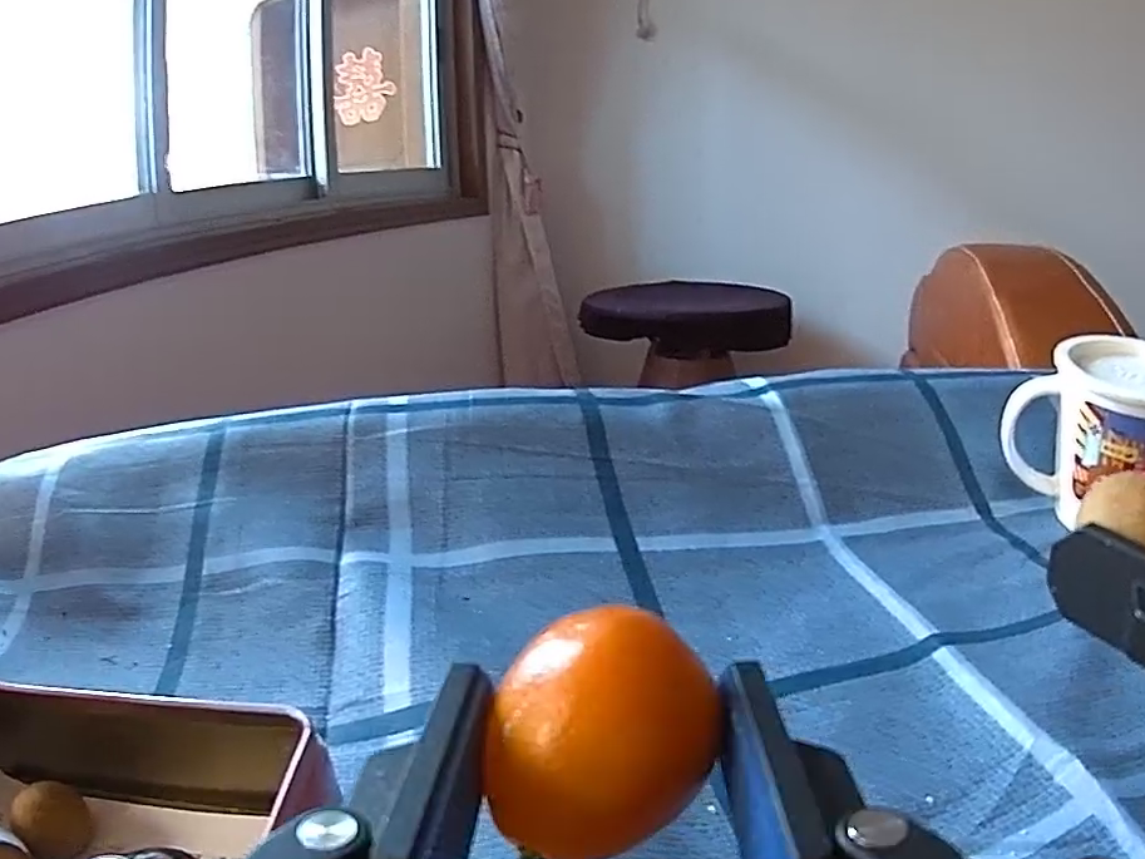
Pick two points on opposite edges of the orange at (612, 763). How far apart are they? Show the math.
True span ~ 3.3 cm
Opposite edges: (526, 645), (660, 829)
Span in pixels = sqrt((660 - 526)**2 + (829 - 645)**2) = 228 px
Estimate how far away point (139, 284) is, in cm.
114.7
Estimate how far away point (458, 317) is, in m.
2.215
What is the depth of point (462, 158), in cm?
216.0
